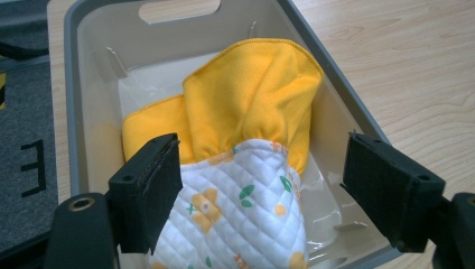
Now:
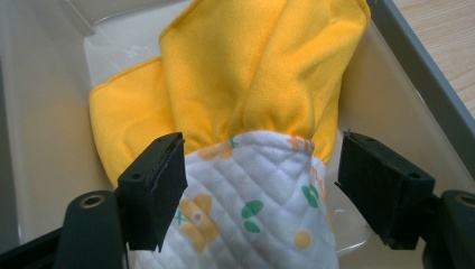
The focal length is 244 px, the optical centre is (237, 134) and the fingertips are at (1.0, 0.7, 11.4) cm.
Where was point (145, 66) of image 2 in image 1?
[169, 100]
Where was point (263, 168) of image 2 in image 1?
[255, 163]
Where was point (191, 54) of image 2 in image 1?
[206, 92]
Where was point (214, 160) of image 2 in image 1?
[220, 164]
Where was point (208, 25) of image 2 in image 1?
[220, 74]
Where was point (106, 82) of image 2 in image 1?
[138, 111]
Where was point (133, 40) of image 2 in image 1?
[156, 83]
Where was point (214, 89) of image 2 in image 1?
[222, 116]
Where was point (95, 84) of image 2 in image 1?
[128, 112]
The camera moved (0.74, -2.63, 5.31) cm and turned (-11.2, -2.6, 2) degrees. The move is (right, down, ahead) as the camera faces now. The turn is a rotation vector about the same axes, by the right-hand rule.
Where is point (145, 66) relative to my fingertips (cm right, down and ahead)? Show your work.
In image 1: (169, 100)
Lens distortion: small
Without the rotation = (169, 100) rotated by (11.2, 2.6, -2) degrees = (176, 52)
Disparity in x = 176 − 145 = 31 px
Pixels from centre = 176 − 237 = -61 px
Depth = (focal length × move right − pixels from centre × move ahead) ÷ disparity = (244 × 0.74 − (-61) × 5.31) ÷ 31 = (180.56 − (-323.91)) ÷ 31 = 504.47 ÷ 31 = 16.3 cm
Right of the camera = (x − centre x) × depth ÷ focal length = (145 − 237) × 16.3 ÷ 244 = -6.1 cm
Down from the camera = (y − centre y) × depth ÷ focal length = (66 − 134) × 16.3 ÷ 244 = -4.5 cm
Offset = (right, down, depth) − fingertips = (-6.1, -4.5, 16.3) − (1.0, 0.7, 11.4) = (-7.1, -5.2, 4.9) cm
Between the fingers? no
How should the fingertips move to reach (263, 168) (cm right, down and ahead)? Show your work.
In image 1: (255, 163)
Lens distortion: small
Without the rotation = (255, 163) rotated by (11.2, 2.6, -2) degrees = (266, 114)
Disparity in y = 114 − 168 = -54 px
Pixels from centre = 114 − 134 = -20 px
Depth = (focal length × move down − pixels from centre × move ahead) ÷ disparity = (244 × (-2.63) − (-20) × 5.31) ÷ (-54) = (-641.72 − (-106.2)) ÷ (-54) = -535.52 ÷ (-54) = 9.9 cm
Right of the camera = (x − centre x) × depth ÷ focal length = (263 − 237) × 9.9 ÷ 244 = 1.1 cm
Down from the camera = (y − centre y) × depth ÷ focal length = (168 − 134) × 9.9 ÷ 244 = 1.4 cm
Offset = (right, down, depth) − fingertips = (1.1, 1.4, 9.9) − (1.0, 0.7, 11.4) = (0.1, 0.7, -1.5) cm
Between the fingers? yes
